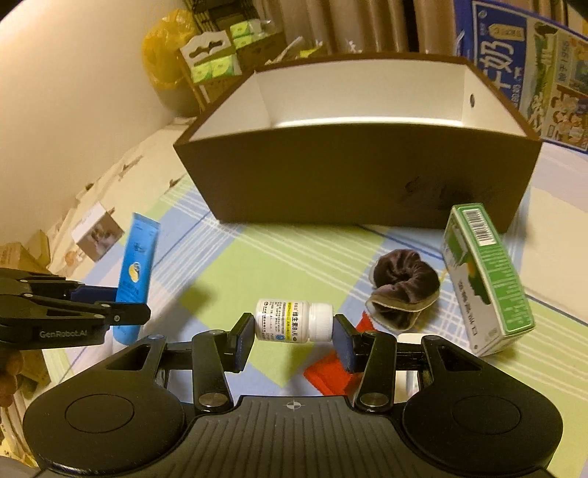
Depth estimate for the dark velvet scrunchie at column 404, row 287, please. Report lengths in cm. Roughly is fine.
19
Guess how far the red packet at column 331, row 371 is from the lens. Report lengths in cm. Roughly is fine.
18
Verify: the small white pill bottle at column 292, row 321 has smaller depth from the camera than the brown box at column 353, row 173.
yep
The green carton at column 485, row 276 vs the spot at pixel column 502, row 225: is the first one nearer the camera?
yep
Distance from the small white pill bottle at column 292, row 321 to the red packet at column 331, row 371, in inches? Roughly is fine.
3
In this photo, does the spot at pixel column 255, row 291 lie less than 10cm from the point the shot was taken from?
nope
